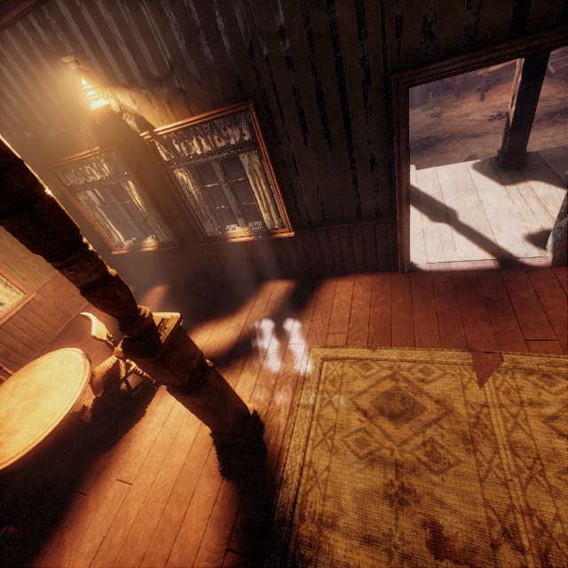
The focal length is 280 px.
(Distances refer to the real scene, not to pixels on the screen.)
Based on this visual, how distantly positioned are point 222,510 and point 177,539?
17.0 inches

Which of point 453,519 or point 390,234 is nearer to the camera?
point 453,519

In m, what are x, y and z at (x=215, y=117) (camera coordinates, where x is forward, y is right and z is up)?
(3.10, -0.75, 1.82)

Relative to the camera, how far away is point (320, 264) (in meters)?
4.25

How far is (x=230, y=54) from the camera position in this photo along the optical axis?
274 centimetres

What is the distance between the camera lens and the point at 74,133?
150 inches

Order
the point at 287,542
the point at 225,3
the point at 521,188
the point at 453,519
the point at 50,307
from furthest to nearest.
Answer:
the point at 50,307, the point at 521,188, the point at 225,3, the point at 287,542, the point at 453,519

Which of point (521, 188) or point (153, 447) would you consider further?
point (521, 188)

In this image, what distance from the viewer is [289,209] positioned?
3.77 metres

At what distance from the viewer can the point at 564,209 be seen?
3066 millimetres

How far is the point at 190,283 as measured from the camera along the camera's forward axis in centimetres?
530

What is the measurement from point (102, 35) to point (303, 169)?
2.43 metres

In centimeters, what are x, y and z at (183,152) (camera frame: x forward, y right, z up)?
(352, -125, 164)

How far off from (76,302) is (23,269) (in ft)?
3.42

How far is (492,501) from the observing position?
203cm

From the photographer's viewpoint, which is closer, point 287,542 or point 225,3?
point 287,542

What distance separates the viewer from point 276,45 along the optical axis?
2600mm

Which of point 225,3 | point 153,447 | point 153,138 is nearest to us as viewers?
point 225,3

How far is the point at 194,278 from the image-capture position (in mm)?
5285

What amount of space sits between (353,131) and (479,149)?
23.0 ft

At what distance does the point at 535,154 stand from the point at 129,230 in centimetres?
1223

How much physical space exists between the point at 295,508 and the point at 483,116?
1197cm

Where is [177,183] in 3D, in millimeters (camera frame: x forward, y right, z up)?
(3885, -1451, 1378)
